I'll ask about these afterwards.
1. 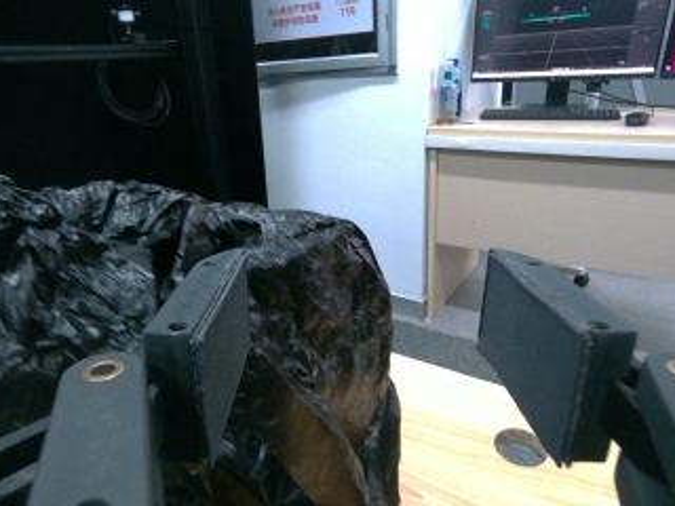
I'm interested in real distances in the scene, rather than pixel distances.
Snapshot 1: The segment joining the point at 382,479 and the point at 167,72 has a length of 65 inches.
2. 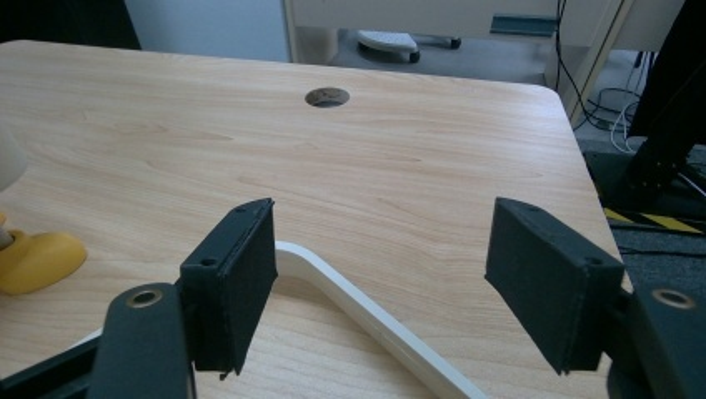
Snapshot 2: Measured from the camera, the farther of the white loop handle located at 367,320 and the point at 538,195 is the point at 538,195.
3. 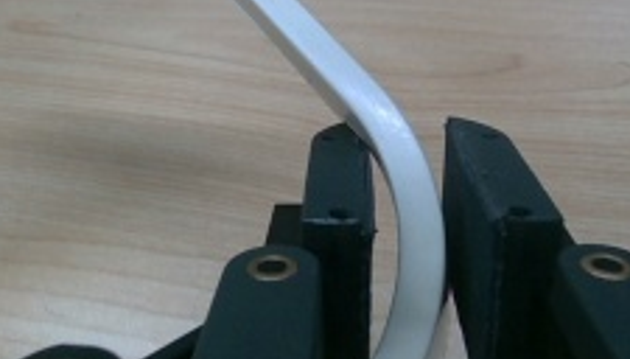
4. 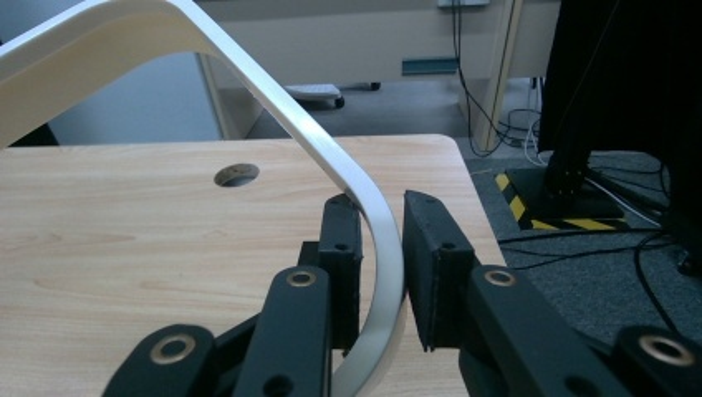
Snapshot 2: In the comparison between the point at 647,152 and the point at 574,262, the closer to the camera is the point at 574,262.
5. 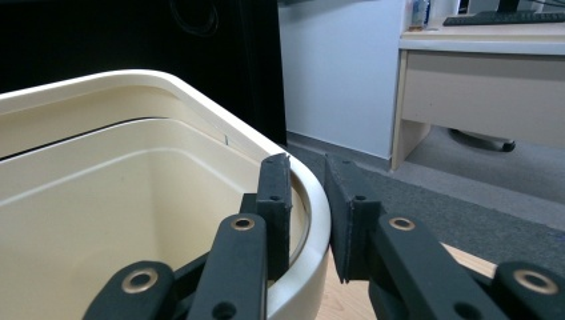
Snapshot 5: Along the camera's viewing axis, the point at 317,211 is 4 inches out.
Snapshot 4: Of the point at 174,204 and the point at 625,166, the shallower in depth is the point at 174,204.
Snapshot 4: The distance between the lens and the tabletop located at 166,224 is 13 inches.
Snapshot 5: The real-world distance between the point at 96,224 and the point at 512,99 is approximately 56 inches.
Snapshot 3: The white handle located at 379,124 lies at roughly 4 inches from the camera.
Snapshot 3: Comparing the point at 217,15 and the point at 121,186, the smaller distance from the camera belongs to the point at 121,186.
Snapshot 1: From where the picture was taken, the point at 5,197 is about 8 inches away.
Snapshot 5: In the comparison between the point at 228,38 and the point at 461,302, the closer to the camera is the point at 461,302.
